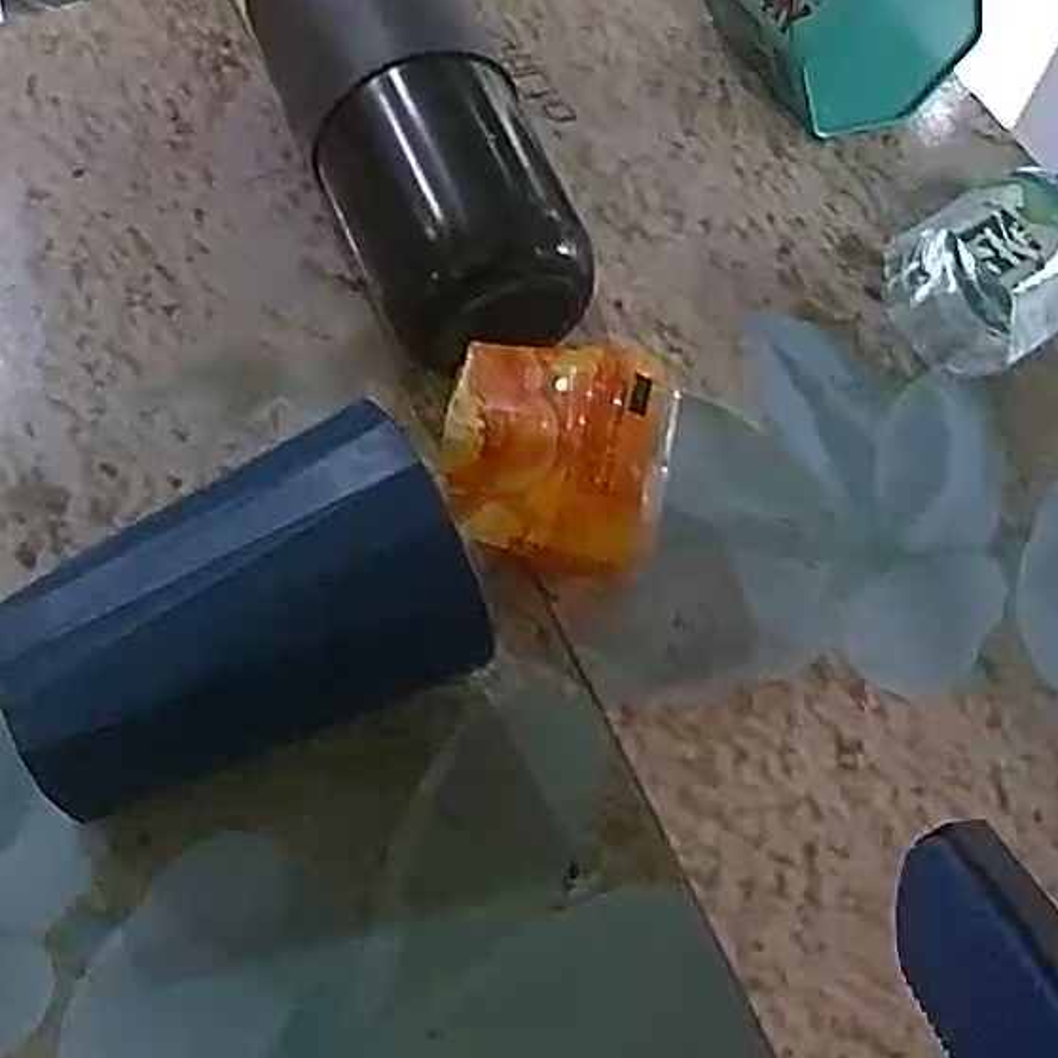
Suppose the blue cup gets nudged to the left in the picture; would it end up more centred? no
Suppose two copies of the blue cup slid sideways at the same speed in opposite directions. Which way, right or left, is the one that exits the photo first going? left
